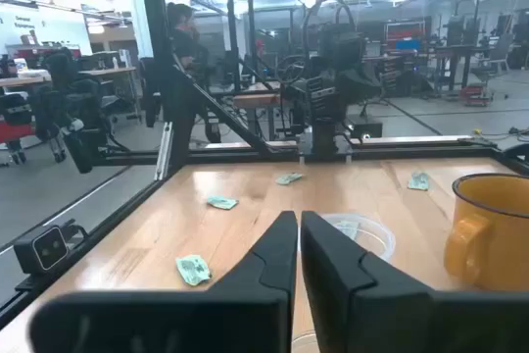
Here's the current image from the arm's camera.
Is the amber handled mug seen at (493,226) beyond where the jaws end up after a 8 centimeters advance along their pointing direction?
yes
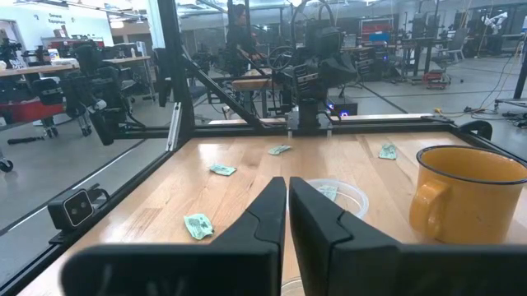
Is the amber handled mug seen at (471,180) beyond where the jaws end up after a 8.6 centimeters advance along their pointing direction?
yes
